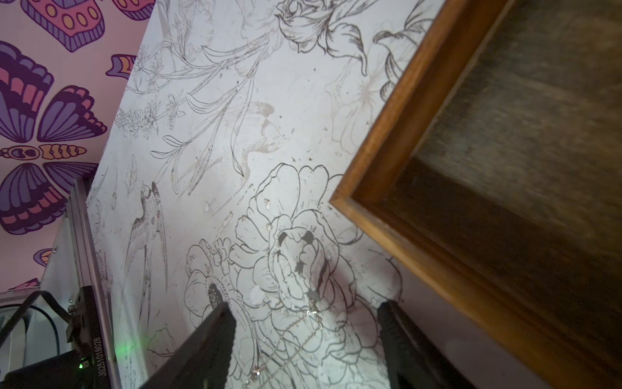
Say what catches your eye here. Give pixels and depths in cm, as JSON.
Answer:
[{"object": "stand", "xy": [387, 135], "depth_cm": 6.9}]

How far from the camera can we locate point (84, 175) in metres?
0.420

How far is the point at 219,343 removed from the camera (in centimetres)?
8.2

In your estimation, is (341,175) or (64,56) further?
(64,56)

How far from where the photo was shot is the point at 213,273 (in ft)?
0.548

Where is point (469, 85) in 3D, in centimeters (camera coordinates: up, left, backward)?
(3.9, -6.6, -8.7)

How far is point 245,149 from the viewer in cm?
16.1

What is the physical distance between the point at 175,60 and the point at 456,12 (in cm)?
26.9

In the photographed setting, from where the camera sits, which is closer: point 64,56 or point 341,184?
point 341,184

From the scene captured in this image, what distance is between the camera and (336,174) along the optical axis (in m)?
0.119

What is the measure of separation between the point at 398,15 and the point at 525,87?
0.065 meters

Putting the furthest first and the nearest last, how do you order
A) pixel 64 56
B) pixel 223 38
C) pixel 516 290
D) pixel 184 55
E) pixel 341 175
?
1. pixel 64 56
2. pixel 184 55
3. pixel 223 38
4. pixel 341 175
5. pixel 516 290

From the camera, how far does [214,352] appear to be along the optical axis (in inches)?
3.11

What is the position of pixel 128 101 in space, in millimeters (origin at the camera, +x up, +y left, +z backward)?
(115, 246, -302)

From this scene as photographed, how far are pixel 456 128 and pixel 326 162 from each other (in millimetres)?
61

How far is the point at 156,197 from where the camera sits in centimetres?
22.9

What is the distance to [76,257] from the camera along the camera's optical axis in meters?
0.356

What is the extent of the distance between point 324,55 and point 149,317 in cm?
26.6
